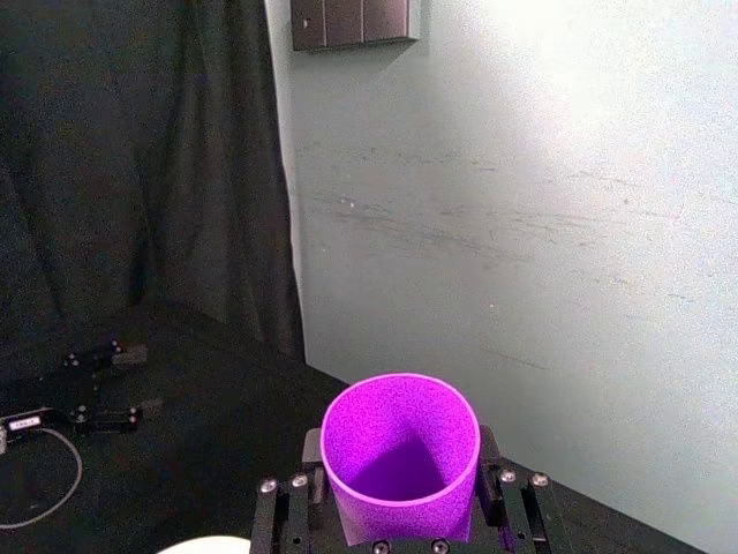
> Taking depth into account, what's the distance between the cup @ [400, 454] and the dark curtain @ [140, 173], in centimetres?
Estimated: 84.8 centimeters.
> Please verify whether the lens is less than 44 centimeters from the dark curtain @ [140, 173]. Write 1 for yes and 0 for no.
0
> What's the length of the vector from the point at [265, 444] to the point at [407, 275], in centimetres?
About 45.2 centimeters apart.
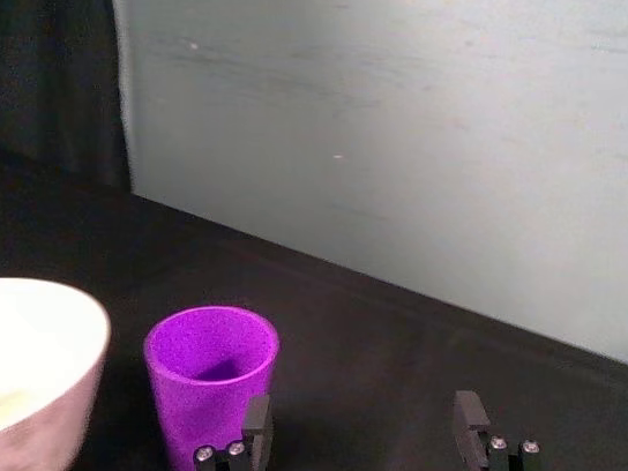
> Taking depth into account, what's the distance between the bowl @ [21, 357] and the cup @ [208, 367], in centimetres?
Estimated: 11.5 centimeters.
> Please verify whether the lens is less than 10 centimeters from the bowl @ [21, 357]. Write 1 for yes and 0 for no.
0
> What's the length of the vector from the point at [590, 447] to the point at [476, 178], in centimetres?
About 44.2 centimeters apart.
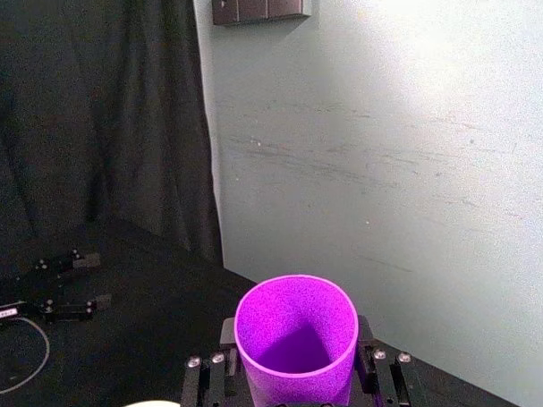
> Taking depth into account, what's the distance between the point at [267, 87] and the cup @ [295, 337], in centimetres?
Estimated: 76.9 centimeters.
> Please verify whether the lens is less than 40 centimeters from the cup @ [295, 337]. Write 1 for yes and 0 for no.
1
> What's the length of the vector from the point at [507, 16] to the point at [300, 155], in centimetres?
About 46.3 centimeters apart.
